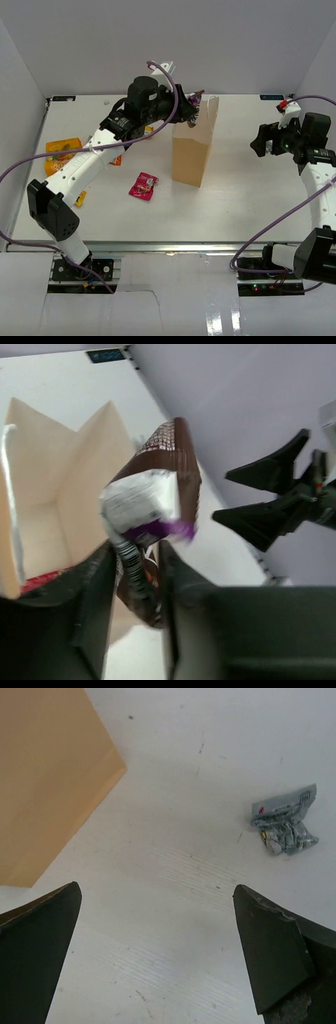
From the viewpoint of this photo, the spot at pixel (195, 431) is 73.0 centimeters away.
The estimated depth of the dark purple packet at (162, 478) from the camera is 11.1 centimeters.
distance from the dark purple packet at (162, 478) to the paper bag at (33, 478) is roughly 26.9 centimeters
